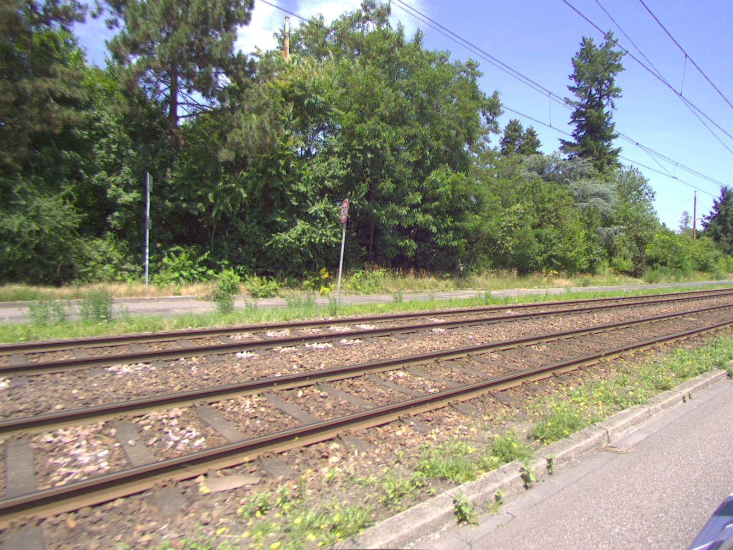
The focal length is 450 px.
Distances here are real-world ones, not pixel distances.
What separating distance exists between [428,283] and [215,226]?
34.8ft

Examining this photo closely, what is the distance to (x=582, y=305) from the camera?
648 inches

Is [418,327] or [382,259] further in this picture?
[382,259]

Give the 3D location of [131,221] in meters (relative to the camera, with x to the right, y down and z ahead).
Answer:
(-8.77, -1.94, 17.27)

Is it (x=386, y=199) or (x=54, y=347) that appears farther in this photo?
(x=386, y=199)

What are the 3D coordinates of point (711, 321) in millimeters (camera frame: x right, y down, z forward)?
(9954, 1286, 12865)

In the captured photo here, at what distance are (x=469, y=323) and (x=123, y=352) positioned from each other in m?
6.98

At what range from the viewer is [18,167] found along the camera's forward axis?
13517mm

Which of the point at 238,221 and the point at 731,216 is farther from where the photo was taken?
the point at 731,216

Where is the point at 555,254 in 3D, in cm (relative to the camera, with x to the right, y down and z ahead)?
(1326, -140, 3139)

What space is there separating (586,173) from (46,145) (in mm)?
45035

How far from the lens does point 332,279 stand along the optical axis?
20.9 metres

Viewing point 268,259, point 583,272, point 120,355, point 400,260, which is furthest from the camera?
point 583,272

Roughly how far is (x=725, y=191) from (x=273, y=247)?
9077cm

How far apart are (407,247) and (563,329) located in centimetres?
1296

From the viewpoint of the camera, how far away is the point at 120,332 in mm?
8372

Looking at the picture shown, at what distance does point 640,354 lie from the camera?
7719 mm

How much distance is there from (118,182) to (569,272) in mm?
29612

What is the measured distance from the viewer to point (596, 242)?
36.4 m

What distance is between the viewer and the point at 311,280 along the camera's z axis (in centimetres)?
1833

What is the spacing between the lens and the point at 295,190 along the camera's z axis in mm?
18141

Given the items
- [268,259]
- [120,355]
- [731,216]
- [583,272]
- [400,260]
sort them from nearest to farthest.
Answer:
1. [120,355]
2. [268,259]
3. [400,260]
4. [583,272]
5. [731,216]

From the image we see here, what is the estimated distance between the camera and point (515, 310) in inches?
545
